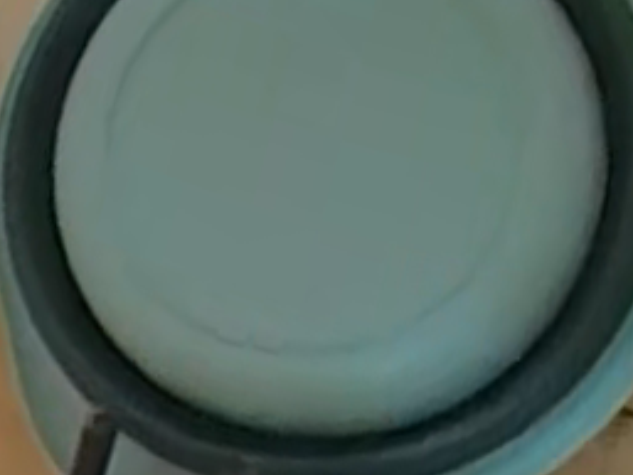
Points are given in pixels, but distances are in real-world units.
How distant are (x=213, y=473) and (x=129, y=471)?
0.048 meters

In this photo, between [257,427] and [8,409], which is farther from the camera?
[8,409]

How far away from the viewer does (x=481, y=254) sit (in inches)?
32.85

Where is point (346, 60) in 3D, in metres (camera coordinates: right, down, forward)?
(0.016, -0.096, 0.851)

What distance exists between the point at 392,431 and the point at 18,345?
0.198m

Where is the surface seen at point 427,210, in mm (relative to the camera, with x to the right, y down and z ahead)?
(59, -15, 853)

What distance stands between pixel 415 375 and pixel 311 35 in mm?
191

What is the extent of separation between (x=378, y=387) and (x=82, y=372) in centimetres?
14.9

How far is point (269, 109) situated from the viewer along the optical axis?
2.840 ft

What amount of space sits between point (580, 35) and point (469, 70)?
67 millimetres

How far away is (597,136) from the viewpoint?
0.792 m

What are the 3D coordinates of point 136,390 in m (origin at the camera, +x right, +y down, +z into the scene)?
(-0.091, 0.077, 0.792)

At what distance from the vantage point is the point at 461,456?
759mm

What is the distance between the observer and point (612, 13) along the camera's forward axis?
2.497 ft

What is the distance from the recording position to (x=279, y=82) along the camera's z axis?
86.0 cm

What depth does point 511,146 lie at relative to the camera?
82.1 cm

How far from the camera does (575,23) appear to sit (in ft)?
2.555

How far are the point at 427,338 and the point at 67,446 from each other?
0.645 ft

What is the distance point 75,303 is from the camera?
31.32 inches
